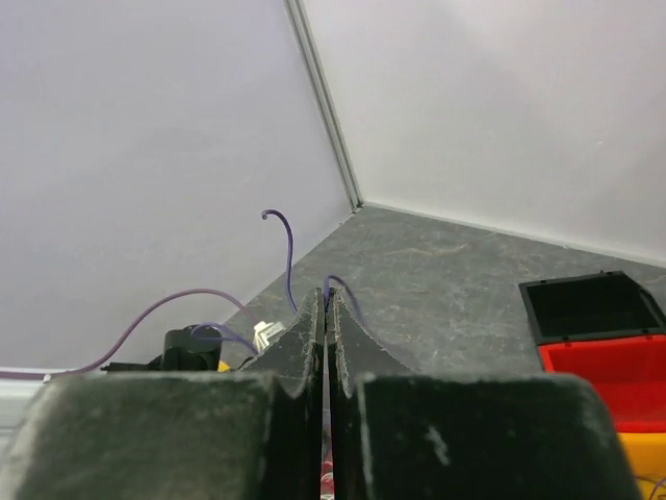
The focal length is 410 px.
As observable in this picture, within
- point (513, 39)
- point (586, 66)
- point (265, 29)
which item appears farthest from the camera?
point (265, 29)

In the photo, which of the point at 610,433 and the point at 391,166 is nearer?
the point at 610,433

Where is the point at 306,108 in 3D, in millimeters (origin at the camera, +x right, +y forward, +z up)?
(-61, 1001, 349)

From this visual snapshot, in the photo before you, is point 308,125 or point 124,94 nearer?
point 124,94

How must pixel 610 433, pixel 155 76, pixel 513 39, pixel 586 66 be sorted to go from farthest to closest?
pixel 155 76, pixel 513 39, pixel 586 66, pixel 610 433

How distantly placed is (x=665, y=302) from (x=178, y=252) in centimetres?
87.3

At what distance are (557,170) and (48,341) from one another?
3.199 feet

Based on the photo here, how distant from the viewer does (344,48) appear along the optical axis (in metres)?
0.902

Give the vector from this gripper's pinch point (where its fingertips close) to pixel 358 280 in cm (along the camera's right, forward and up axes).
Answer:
(6.0, 72.0, -4.6)

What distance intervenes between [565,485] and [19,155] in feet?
2.697

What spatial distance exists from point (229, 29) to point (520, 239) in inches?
28.72

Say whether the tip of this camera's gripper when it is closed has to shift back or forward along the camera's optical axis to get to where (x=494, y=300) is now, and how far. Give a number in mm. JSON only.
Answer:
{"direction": "forward", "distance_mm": 561}

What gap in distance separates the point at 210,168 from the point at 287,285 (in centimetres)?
30.3

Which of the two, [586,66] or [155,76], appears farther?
[155,76]

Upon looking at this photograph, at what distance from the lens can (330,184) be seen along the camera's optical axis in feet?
3.659

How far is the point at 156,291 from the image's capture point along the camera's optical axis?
85.3 centimetres

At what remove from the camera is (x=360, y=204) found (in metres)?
1.174

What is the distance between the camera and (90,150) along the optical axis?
71.0cm

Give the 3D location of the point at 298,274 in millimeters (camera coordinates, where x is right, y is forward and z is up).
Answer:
(-78, 956, -56)

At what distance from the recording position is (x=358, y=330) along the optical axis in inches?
4.09

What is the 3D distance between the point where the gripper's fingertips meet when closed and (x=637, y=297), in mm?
624

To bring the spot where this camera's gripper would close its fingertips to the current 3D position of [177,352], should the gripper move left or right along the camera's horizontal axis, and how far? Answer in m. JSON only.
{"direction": "left", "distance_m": 0.180}

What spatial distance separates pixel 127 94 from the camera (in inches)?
28.68

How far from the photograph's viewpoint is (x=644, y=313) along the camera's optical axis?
0.569 m

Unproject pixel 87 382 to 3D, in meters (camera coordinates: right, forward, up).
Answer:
(-0.021, 0.034, -0.011)

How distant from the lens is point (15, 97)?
62.5 centimetres

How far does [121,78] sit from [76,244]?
0.308 metres
